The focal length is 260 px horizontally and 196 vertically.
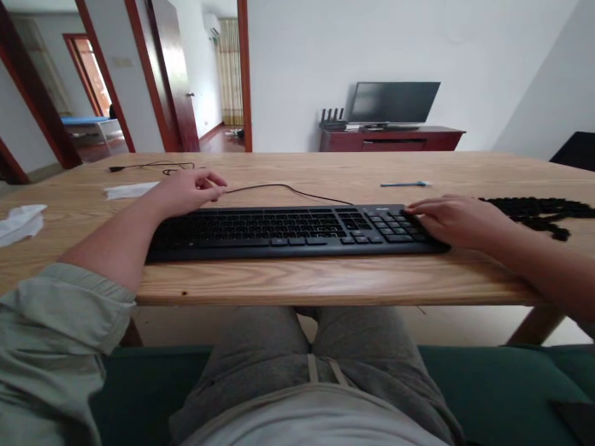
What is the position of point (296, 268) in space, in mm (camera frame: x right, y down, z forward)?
(-4, 74, 330)

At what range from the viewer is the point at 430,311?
1.164 meters

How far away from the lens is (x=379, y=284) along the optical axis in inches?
12.42

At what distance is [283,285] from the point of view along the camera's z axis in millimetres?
302

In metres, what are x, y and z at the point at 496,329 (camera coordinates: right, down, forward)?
(0.701, 0.507, 1.068)

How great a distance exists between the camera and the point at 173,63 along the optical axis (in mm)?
2321

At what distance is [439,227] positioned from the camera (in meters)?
0.370

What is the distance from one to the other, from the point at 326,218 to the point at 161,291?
266 mm

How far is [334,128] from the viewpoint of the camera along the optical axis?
2.370 metres

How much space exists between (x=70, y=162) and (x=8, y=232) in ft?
10.961

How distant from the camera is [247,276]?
30.7cm

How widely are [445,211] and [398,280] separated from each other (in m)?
0.139

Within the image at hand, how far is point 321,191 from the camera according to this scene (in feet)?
1.841

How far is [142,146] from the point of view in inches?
100.15

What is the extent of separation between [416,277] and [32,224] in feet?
1.862

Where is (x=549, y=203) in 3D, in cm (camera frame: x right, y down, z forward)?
(45.5, -4.7, 55.1)

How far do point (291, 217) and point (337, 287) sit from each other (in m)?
0.163
